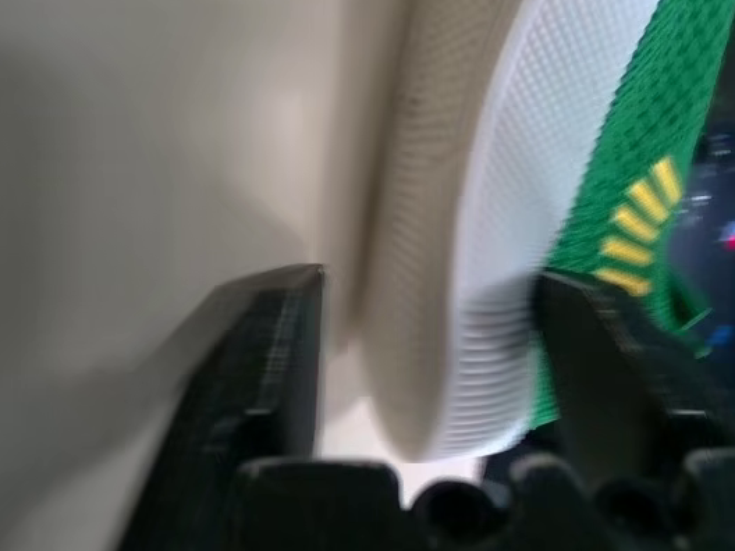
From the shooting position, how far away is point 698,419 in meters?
0.06

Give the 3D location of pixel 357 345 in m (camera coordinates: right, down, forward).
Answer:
(-0.002, 0.016, 0.122)

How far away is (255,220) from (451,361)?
0.136ft

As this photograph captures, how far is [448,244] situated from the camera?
0.09 m

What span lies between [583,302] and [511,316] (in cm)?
1.6

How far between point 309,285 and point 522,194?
38 millimetres

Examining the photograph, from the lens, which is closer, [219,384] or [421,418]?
[219,384]

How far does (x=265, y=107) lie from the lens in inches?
3.59

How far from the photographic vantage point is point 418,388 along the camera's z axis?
3.88 inches

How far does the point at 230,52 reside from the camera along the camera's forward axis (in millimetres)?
86

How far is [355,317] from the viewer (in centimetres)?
11.9

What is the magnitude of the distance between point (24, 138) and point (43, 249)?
0.051 ft

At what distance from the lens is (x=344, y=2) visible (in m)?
0.10

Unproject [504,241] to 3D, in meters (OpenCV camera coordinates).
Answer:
(0.023, -0.006, 0.090)

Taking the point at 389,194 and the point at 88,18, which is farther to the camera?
the point at 389,194

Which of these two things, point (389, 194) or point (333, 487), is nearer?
point (333, 487)

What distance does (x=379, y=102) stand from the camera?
109 millimetres

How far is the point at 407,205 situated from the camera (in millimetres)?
95

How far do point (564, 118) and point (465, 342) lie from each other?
41 mm

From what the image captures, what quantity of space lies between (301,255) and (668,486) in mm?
72

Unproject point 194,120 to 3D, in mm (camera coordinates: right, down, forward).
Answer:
(-27, -24, 85)
